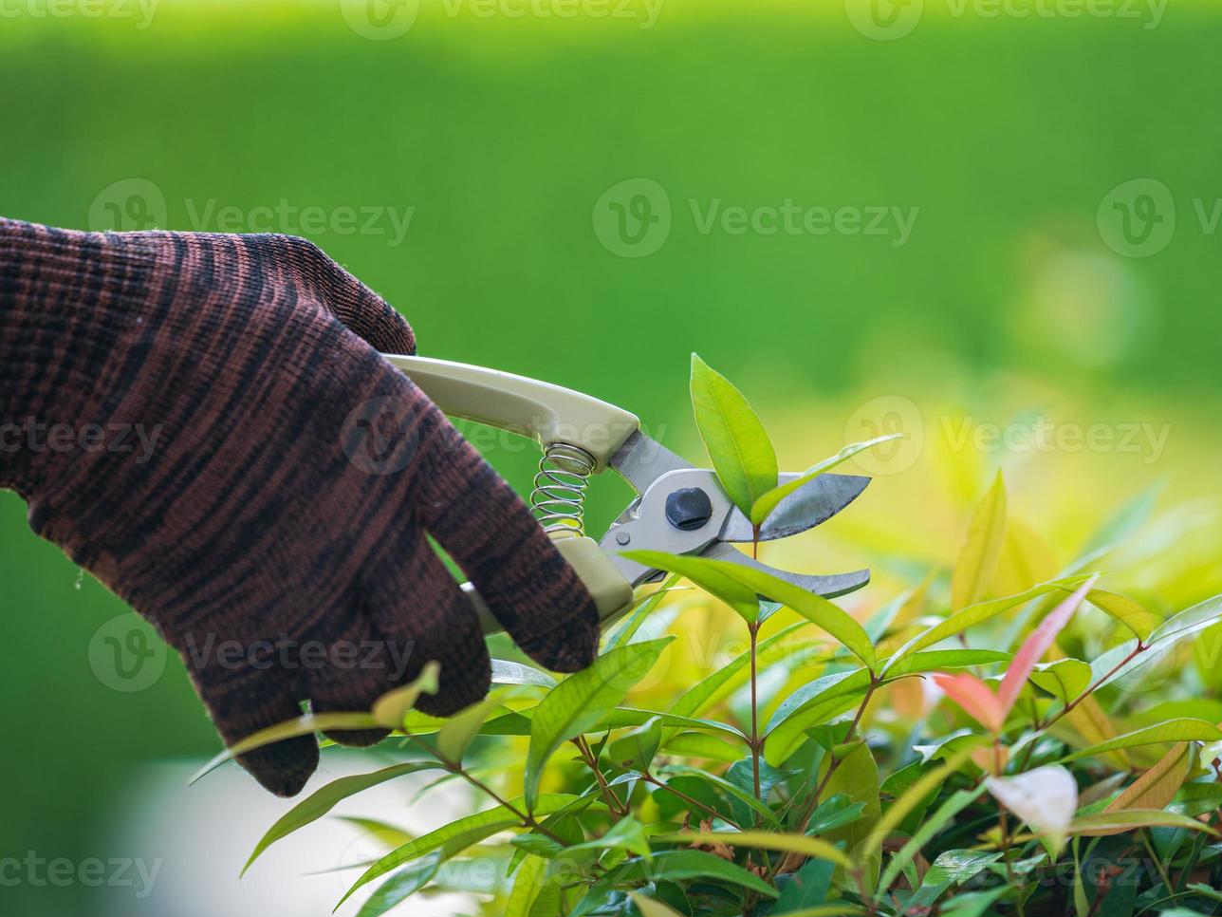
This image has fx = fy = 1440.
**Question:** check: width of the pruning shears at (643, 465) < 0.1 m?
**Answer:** yes

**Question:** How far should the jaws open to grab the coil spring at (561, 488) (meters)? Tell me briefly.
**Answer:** About 0.013 m, judging by the image.

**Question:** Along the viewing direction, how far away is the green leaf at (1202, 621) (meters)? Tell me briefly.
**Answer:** Somewhere near 0.317 m.

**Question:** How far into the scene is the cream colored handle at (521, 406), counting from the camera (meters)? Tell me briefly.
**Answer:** The cream colored handle at (521, 406) sits about 0.361 m away.

